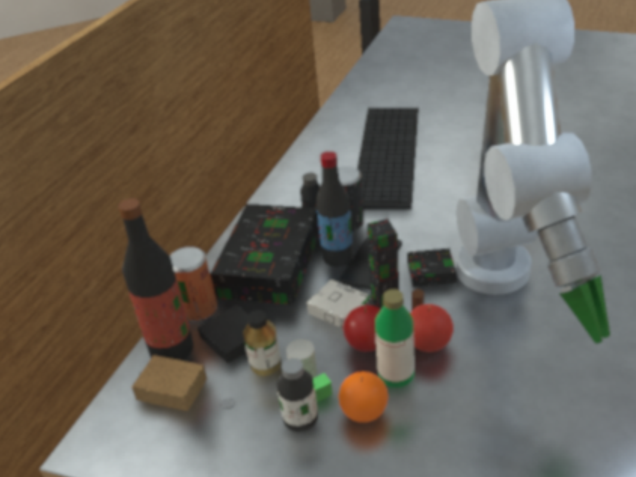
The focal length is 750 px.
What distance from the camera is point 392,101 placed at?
195.3 centimetres

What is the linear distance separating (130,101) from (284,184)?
38.5cm

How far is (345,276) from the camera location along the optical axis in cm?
139.8

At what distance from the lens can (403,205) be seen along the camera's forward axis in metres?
1.55

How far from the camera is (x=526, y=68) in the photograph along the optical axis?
3.315 ft

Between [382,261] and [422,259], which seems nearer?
[382,261]

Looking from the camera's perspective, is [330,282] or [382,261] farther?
[330,282]

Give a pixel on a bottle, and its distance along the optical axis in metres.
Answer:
(333,214), 1.359 metres

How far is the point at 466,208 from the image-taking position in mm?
1284

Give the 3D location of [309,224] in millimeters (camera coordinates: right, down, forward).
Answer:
(-15, -26, 1448)

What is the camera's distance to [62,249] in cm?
155.7

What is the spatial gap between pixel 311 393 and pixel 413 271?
1.178ft

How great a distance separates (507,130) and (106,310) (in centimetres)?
106.9

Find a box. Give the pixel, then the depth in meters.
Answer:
[336,303], 1.313 meters

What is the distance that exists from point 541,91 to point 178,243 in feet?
3.93

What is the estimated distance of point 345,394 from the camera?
110.7cm

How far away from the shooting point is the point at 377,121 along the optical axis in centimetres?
184.1

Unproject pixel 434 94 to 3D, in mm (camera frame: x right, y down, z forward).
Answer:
(310, -384, 1968)
